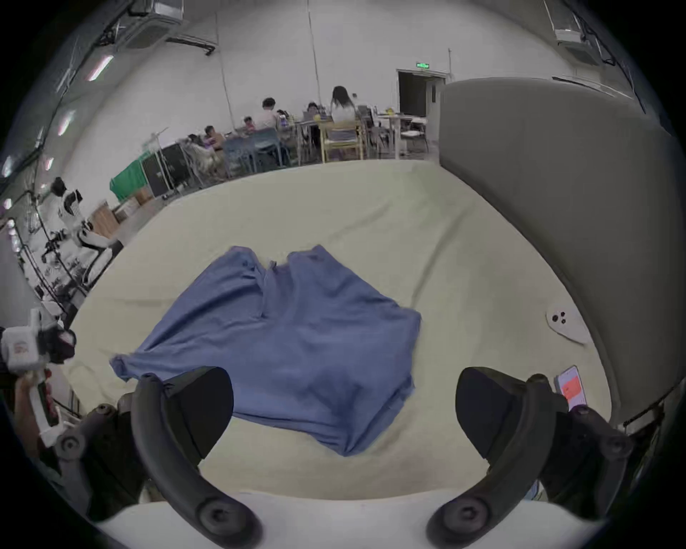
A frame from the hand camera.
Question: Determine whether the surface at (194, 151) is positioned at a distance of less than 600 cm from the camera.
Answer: Yes

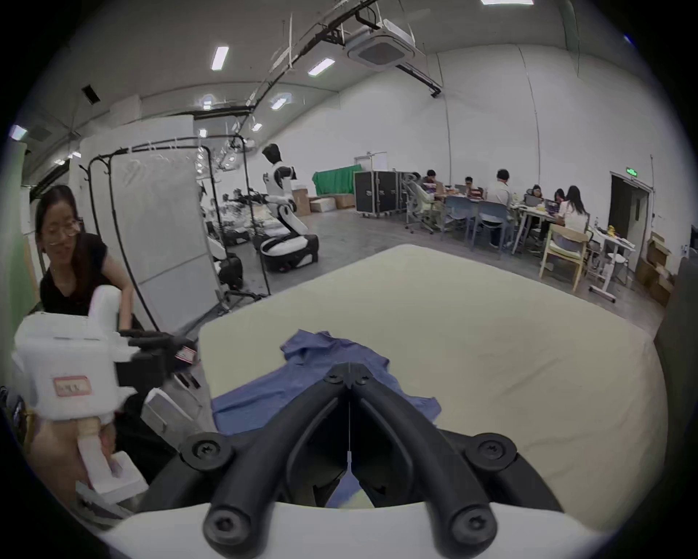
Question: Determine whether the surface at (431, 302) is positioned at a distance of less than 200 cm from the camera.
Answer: Yes

